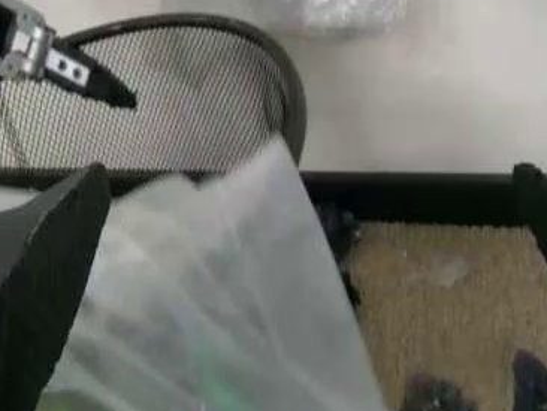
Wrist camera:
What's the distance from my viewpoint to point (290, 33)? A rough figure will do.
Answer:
Around 47cm
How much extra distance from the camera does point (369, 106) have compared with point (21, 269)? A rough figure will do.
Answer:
Around 44cm
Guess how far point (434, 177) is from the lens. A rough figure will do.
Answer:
Around 54cm
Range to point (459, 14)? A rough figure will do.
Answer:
Around 46cm
